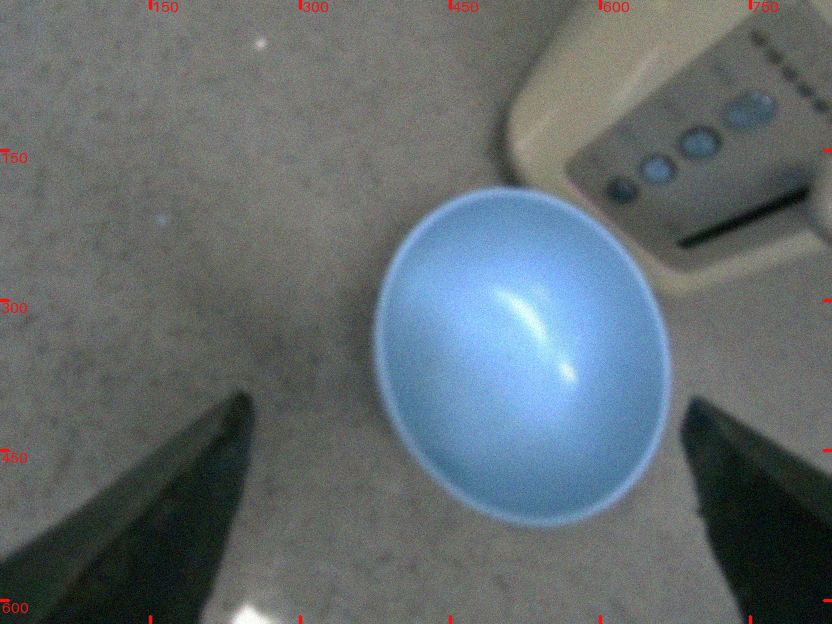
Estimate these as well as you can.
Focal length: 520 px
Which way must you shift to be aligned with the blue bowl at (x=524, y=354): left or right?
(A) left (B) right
B
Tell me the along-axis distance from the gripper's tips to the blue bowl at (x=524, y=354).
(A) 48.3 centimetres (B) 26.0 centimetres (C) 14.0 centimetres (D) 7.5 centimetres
C
